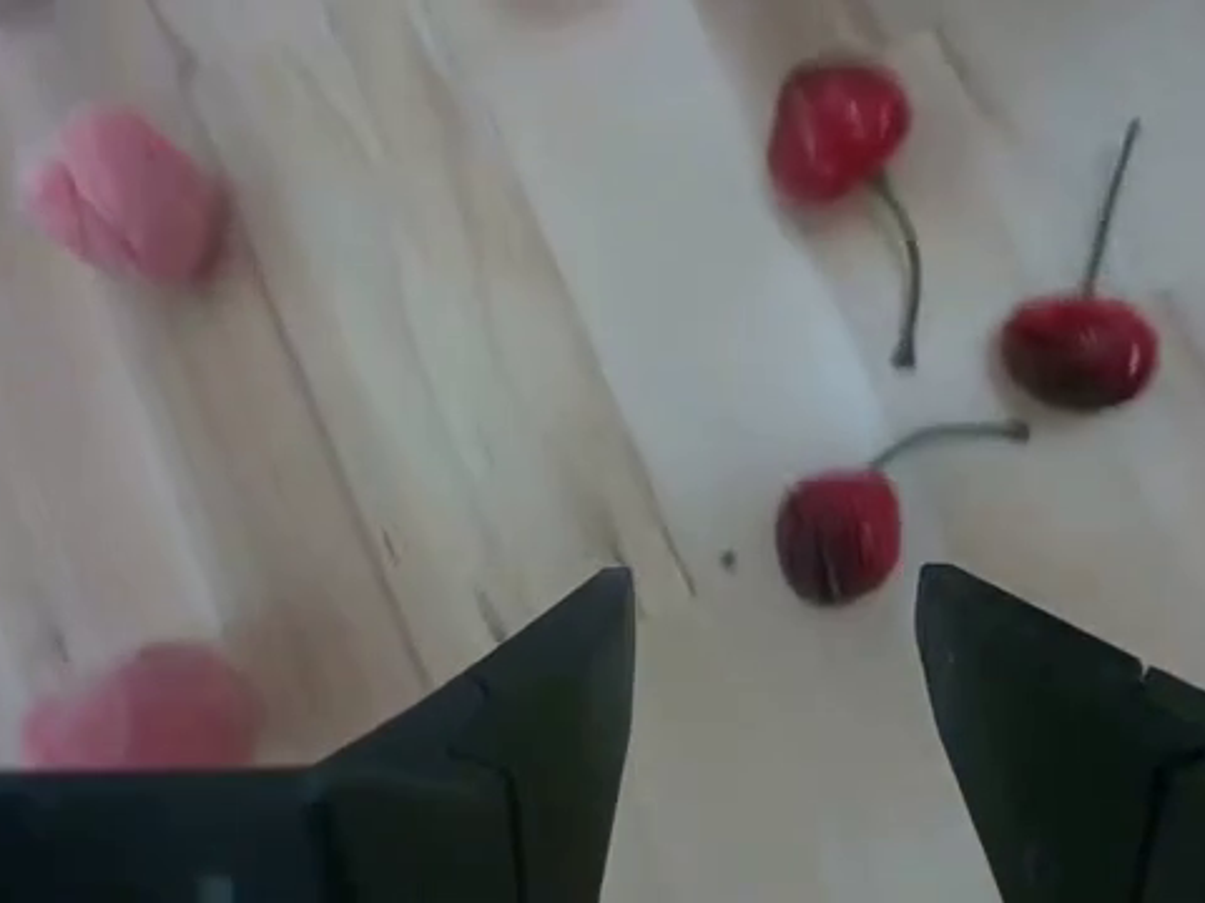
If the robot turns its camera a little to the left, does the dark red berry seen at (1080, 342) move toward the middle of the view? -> no
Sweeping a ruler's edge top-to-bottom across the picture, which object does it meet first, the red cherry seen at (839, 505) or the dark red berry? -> the dark red berry
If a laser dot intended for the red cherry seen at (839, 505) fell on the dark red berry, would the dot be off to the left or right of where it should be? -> right
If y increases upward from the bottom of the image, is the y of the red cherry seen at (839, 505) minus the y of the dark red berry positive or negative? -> negative
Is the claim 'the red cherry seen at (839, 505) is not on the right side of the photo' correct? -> no
